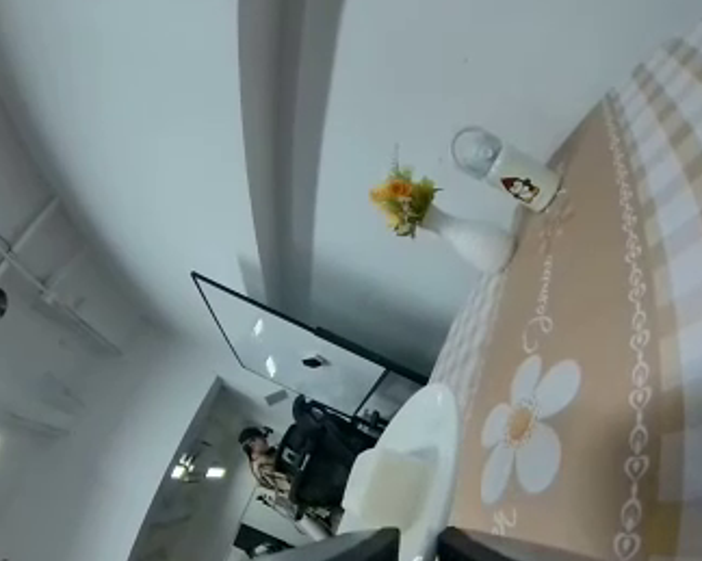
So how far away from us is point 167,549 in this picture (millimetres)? 3063 mm.
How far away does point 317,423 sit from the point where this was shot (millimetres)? 1257 mm.
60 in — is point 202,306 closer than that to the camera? No.
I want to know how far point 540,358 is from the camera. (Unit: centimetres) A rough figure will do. 31 cm.
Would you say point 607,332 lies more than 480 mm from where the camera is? No.
